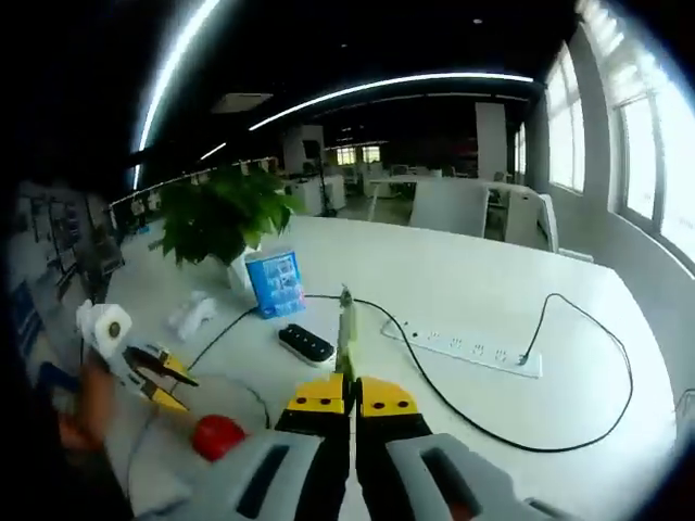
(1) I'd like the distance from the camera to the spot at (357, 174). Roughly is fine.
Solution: roughly 5523 mm
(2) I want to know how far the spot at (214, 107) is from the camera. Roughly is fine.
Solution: roughly 2660 mm
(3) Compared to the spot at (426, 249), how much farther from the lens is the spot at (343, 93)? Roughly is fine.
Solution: roughly 2773 mm
